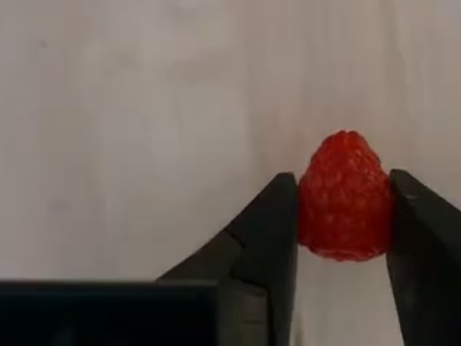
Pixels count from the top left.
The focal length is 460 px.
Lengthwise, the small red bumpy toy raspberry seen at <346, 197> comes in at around 0.027 meters.
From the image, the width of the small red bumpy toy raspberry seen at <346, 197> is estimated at 0.018 meters.
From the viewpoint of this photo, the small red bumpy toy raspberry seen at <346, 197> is 0.092 meters away.
